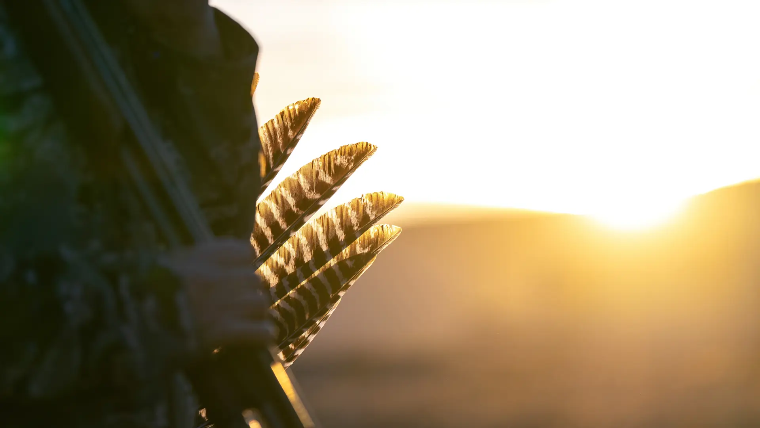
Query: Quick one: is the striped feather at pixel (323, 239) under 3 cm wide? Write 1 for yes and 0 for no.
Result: 0
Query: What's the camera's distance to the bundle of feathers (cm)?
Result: 95.1 cm
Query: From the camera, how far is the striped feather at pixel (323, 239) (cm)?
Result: 95.1 cm
